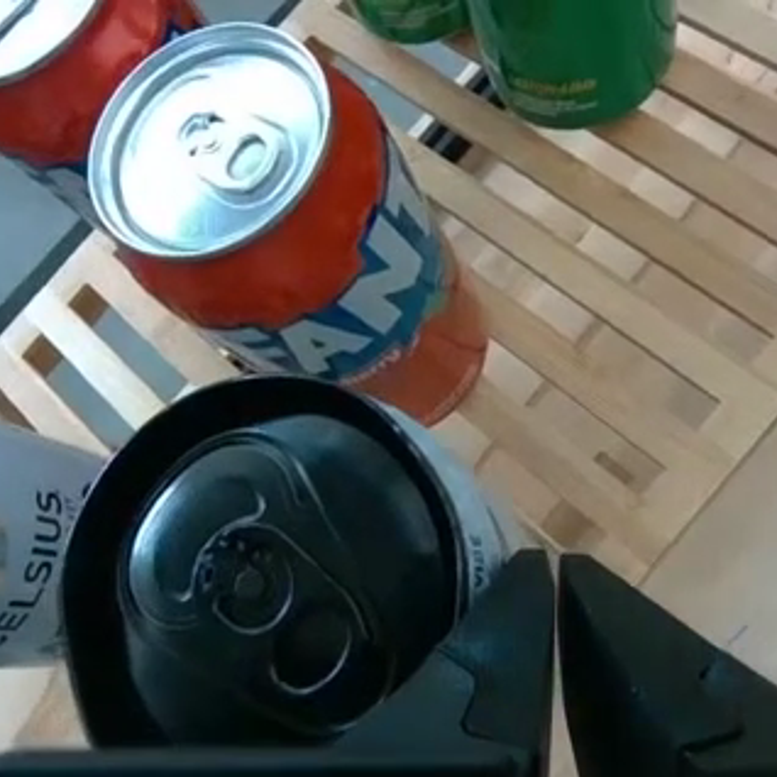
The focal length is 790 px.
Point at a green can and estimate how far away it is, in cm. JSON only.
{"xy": [580, 52], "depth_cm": 23.5}
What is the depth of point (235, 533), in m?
0.111
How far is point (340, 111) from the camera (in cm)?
15.6
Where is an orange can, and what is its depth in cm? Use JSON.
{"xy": [30, 59], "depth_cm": 17.5}
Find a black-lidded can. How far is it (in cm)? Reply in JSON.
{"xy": [291, 546], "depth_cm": 11.0}
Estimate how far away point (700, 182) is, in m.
0.263
